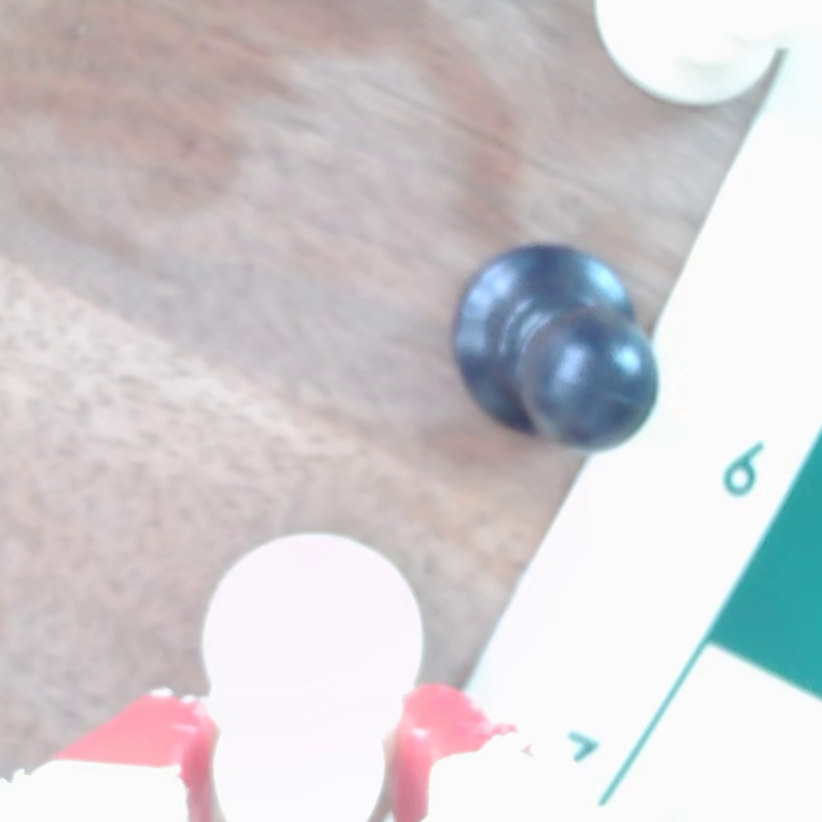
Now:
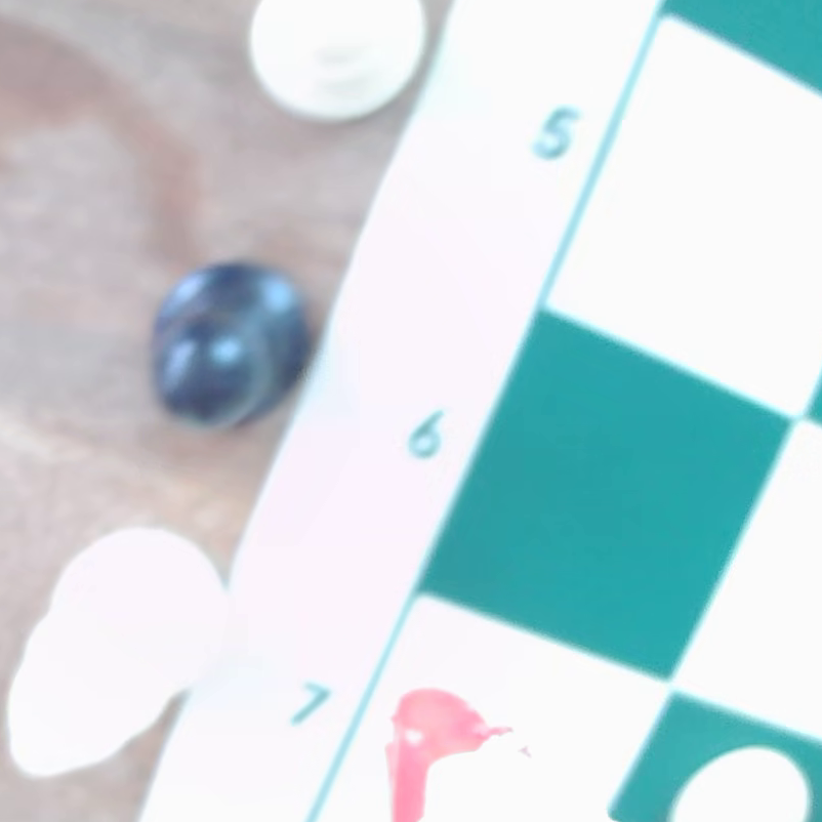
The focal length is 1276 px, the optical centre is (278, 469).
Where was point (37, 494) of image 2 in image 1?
[277, 489]
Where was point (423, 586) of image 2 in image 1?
[714, 637]
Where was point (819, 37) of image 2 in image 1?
out of view
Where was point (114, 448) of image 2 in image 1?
[382, 444]
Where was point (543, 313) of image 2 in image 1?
out of view
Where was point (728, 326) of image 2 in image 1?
out of view
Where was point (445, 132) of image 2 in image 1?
[803, 136]
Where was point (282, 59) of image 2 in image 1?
[651, 20]
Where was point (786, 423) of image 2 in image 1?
out of view
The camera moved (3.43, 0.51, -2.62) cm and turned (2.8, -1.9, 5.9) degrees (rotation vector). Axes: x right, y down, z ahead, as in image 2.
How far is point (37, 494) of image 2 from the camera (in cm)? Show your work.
Same point in image 1: (277, 489)
Lens distortion: small
With the camera's turn undone = (277, 489) rotated by (-2.8, 1.9, -5.9) degrees = (325, 549)
Shift in x = 325 - 37 = 288 px
Pixels from centre = 325 - 278 = 47 px
Depth = (focal length * move right - pixels from centre * move ahead) / shift = (1276 * 3.43 - 47 * (-2.62)) / 288 = (4376.68 - (-123.14)) / 288 = 4499.82 / 288 = 15.6 cm
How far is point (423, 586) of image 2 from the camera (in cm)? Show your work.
Same point in image 1: (714, 637)
Lens distortion: too large to triangulate
Estimated depth: about 15.3 cm
